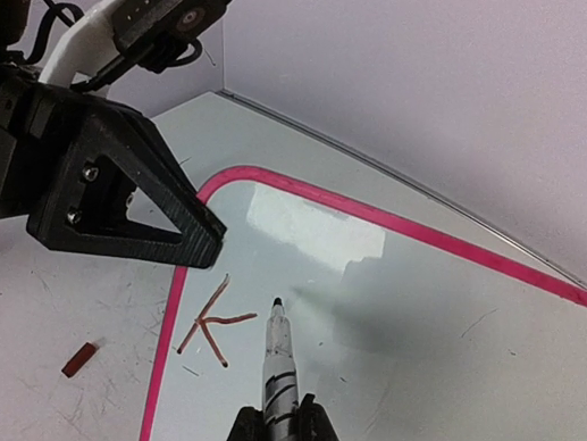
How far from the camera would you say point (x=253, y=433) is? 7.7 centimetres
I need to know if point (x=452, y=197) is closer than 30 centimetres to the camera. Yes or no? no
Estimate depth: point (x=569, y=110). 39.3 centimetres
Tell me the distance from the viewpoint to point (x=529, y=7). 36.1 centimetres
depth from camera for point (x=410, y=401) 14.6 centimetres
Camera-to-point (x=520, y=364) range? 13.2 centimetres
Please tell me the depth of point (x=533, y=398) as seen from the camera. 13.1 centimetres
